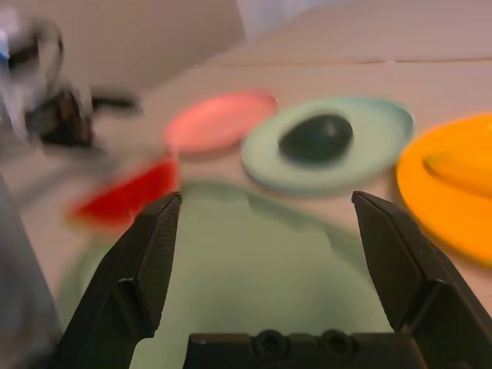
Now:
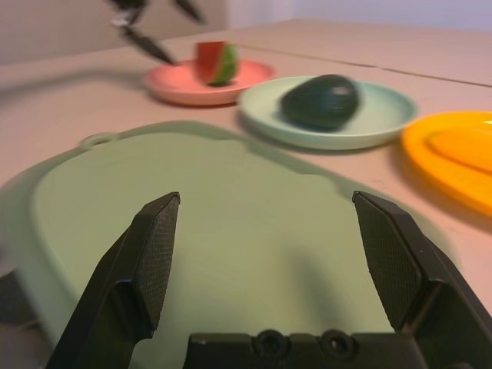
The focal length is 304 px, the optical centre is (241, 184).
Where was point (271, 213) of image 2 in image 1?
[268, 278]
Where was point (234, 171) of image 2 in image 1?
[237, 232]
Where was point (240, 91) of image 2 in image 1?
[242, 135]
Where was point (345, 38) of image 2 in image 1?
[354, 26]
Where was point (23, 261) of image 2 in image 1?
hidden
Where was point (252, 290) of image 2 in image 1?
hidden
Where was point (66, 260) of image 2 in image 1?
hidden
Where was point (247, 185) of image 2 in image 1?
[248, 248]
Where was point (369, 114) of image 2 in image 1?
[370, 134]
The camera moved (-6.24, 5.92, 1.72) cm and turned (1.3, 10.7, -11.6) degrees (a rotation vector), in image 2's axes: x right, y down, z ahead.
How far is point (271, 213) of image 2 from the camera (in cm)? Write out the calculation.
In image 1: (268, 278)
Lens distortion: small
Corrected for the turn = (268, 278) rotated by (-1.3, -10.7, 11.6) degrees = (191, 284)
Disparity in x = 191 - 271 = -80 px
Pixels from centre = 191 - 241 = -50 px
Depth = (focal length · move right - pixels from centre · move ahead) / disparity = (304 · (-6.24) - (-50) · 1.72) / (-80) = (-1896.96 - (-86)) / (-80) = -1810.96 / (-80) = 22.6 cm
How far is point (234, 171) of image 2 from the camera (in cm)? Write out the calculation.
In image 1: (237, 232)
Lens distortion: small
Corrected for the turn = (237, 232) rotated by (-1.3, -10.7, 11.6) degrees = (169, 233)
Disparity in x = 169 - 234 = -65 px
Pixels from centre = 169 - 241 = -72 px
Depth = (focal length · move right - pixels from centre · move ahead) / disparity = (304 · (-6.24) - (-72) · 1.72) / (-65) = (-1896.96 - (-123.84)) / (-65) = -1773.12 / (-65) = 27.3 cm
